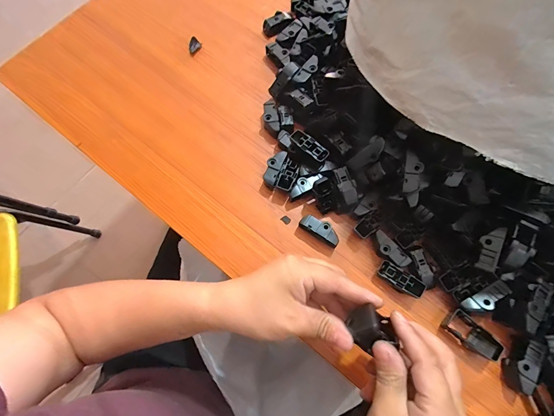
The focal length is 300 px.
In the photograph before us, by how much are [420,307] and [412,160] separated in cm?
14.9

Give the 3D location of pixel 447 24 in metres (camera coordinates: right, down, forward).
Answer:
(0.128, -0.137, 0.225)

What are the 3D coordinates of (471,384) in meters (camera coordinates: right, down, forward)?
(0.186, 0.169, 0.286)

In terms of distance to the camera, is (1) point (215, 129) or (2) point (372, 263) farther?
(1) point (215, 129)

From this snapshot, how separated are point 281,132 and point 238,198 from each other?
95 mm

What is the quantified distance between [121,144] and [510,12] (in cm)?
38.2

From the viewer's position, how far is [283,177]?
13.16 inches

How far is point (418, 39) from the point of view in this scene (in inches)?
9.65

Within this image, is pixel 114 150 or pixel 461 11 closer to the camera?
pixel 461 11

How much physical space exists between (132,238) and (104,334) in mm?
793

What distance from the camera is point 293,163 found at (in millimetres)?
344

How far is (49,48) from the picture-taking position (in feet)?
1.363

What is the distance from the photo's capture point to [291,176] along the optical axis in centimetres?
33.5

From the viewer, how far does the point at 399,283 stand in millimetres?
299

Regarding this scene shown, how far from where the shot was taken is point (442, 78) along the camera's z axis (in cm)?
24.6

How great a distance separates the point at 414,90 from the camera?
0.875ft

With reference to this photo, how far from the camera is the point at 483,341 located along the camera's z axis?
289 mm

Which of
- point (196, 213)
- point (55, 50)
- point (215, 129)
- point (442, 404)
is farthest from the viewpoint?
point (55, 50)

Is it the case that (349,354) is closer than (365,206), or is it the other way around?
(349,354)

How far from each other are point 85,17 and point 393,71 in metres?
0.445

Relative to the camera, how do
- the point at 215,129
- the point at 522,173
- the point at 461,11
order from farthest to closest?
the point at 215,129 → the point at 522,173 → the point at 461,11

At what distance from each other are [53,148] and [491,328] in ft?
5.454

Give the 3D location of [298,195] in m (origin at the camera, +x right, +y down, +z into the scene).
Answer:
(0.023, -0.014, 0.327)
